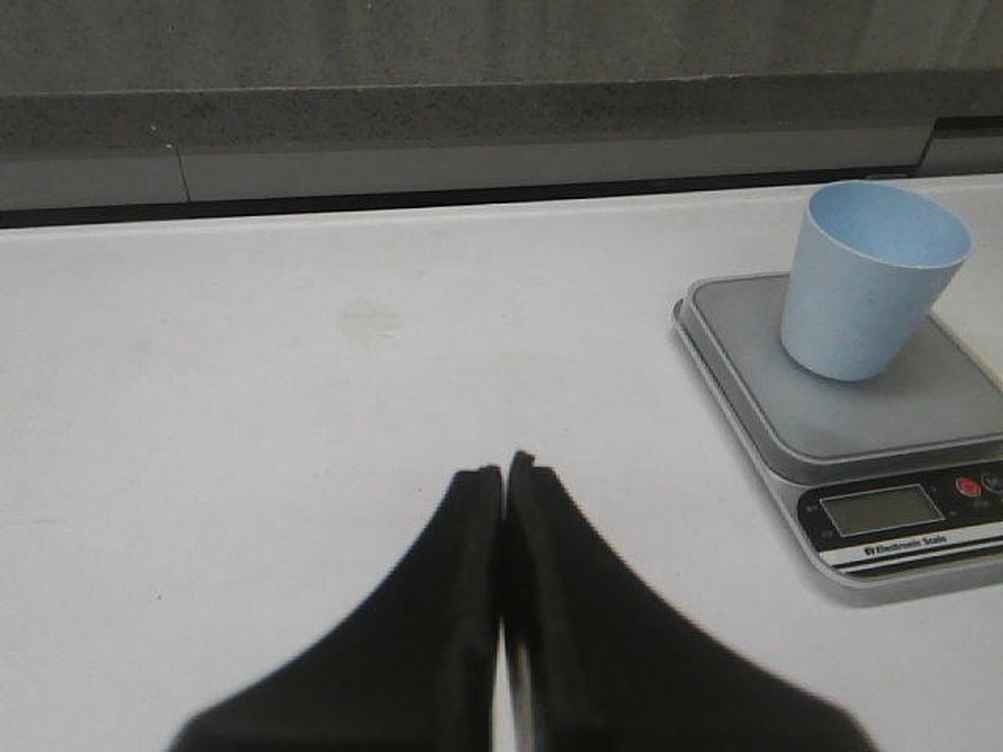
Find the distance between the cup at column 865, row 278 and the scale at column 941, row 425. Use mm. 95 millimetres
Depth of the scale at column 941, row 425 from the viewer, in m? The depth is 0.388 metres.
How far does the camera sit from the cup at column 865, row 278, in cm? Approximately 35.4 centimetres.
